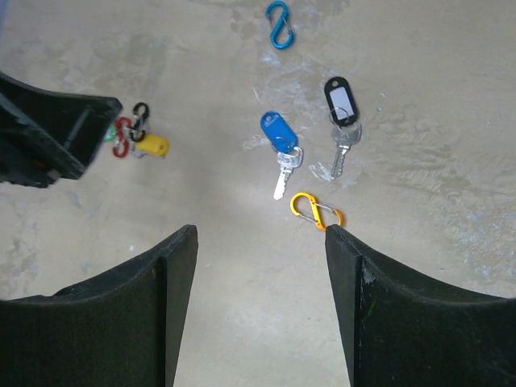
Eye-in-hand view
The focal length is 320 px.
(1) Which side of the red hook at (122, 140), right or left as the camera sees it, would you poke so that it slides closer to the blue hook at (282, 22)?
Solution: left
(2) Splitting the picture with one vertical line so the red hook at (122, 140) and the blue hook at (282, 22) land on different sides, which side gets the red hook at (122, 140): left or right?
Solution: left
